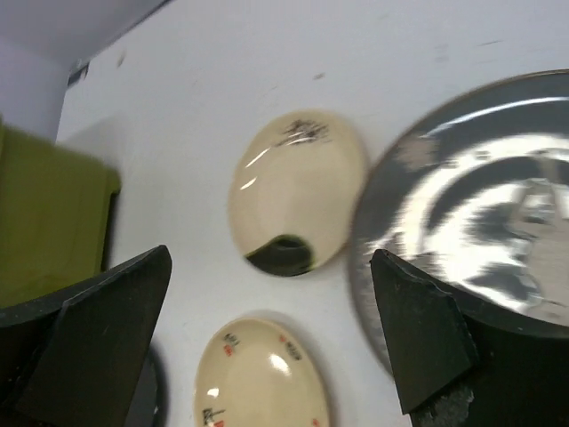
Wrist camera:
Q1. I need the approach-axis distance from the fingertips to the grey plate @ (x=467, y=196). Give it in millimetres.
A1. 77 mm

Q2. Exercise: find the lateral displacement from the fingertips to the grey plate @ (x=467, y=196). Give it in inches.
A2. 5.0 in to the right

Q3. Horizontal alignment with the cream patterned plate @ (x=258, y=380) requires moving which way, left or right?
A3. left

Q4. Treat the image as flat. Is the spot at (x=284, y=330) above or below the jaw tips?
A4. below

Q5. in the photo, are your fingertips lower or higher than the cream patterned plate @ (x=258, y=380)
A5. higher

